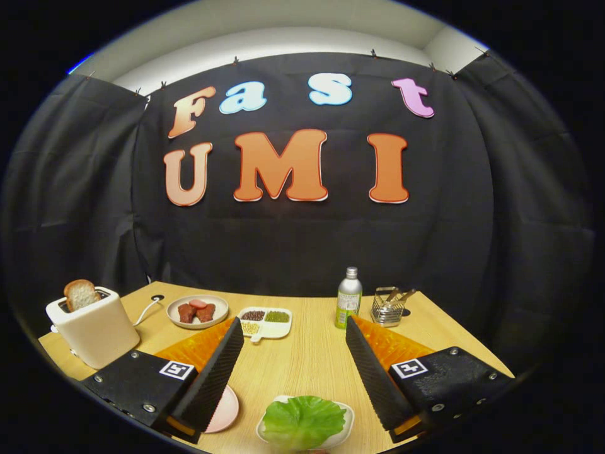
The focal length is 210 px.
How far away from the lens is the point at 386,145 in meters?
0.703

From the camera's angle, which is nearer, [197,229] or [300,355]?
[300,355]

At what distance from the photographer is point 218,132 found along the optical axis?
79.8 centimetres

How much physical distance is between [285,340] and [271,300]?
239mm

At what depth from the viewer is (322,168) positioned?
0.744 metres

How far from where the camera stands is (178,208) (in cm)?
86.5

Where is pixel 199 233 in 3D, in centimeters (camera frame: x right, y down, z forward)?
(-46.7, 3.1, 85.7)

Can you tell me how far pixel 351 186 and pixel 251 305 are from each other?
23.13 inches

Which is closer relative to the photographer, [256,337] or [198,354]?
[198,354]

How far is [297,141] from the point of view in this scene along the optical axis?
2.443 feet

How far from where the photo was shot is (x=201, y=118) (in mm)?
808

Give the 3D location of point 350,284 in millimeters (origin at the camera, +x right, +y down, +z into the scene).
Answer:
(111, 151, 455)

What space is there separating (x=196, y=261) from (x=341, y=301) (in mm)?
731

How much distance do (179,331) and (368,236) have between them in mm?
717

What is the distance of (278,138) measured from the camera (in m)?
0.760

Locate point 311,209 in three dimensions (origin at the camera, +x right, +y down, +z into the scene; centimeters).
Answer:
(3.2, -7.7, 76.4)

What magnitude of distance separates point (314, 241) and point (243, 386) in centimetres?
60.5

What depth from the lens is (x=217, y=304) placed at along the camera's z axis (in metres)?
0.581

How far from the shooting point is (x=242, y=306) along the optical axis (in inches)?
23.53

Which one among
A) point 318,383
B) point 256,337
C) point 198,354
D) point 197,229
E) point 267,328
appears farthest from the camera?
point 197,229

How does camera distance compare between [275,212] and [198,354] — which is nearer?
[198,354]

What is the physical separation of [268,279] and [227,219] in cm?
33.6

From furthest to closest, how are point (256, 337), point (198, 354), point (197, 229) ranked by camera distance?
point (197, 229)
point (256, 337)
point (198, 354)
